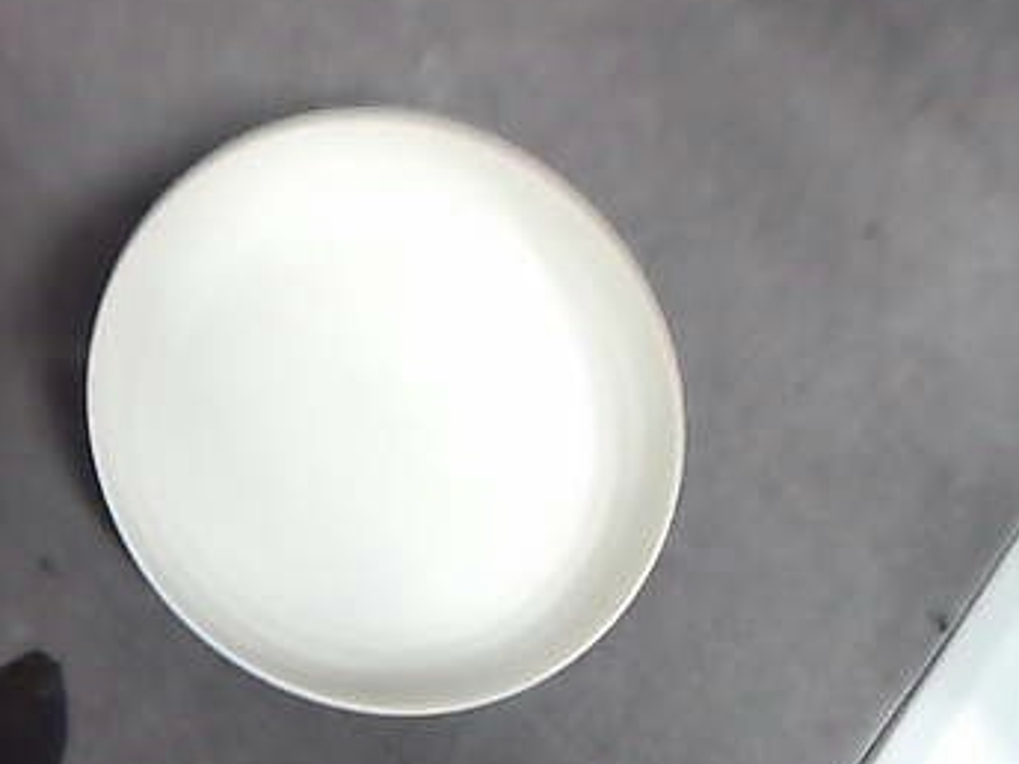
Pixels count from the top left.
Would the white plate go between two walls 10 cm apart?
Answer:
no
